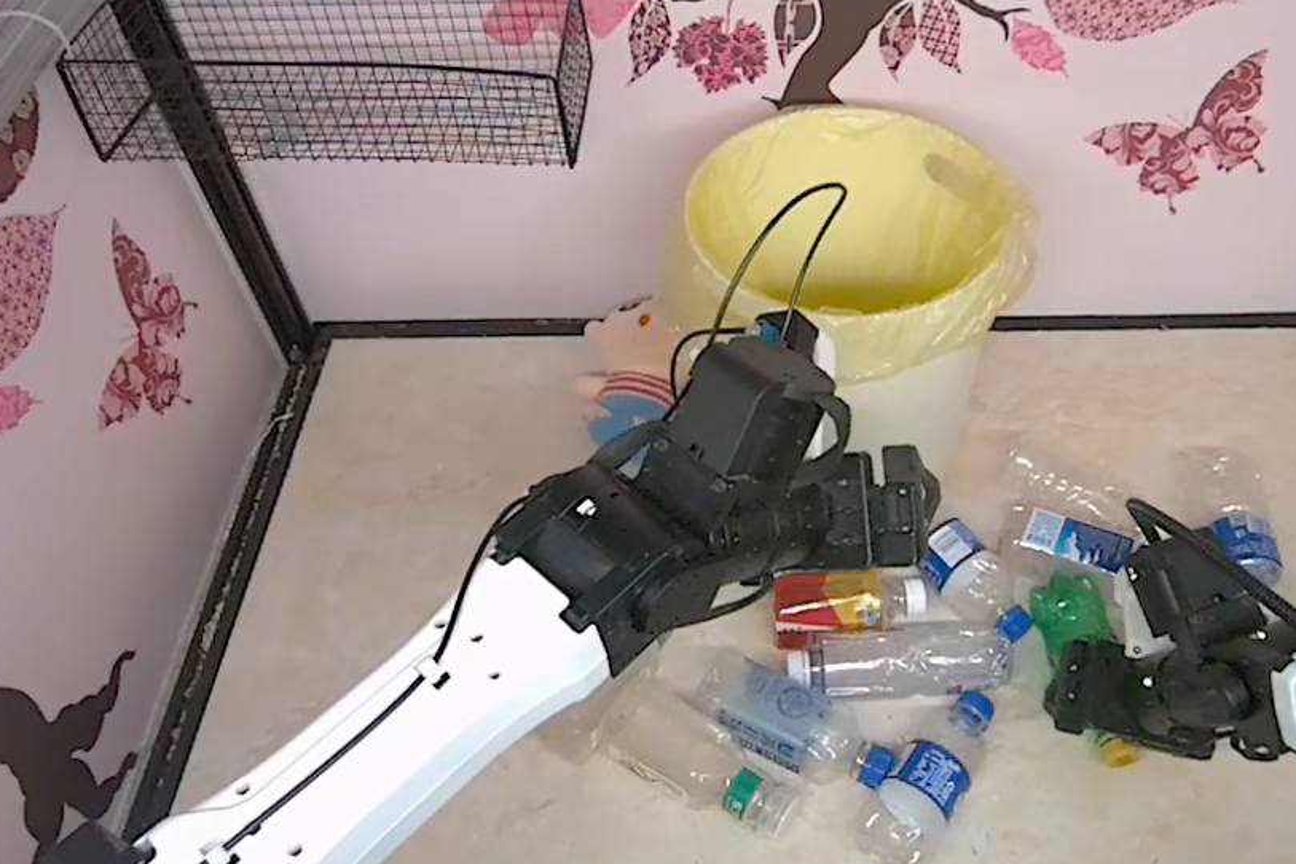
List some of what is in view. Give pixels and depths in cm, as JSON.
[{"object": "black wire mesh basket", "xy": [426, 50], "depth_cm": 123.4}]
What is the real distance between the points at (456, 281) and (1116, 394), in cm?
74.3
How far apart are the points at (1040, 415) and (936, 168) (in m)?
0.297
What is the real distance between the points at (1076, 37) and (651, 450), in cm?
69.5
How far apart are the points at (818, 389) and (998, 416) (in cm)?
64.3
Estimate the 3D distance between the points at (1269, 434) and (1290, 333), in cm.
15.2
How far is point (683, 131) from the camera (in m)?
1.054
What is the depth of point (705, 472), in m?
0.535
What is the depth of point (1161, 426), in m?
1.164
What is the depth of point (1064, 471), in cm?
109.3
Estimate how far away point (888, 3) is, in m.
1.012
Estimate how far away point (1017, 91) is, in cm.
107.7
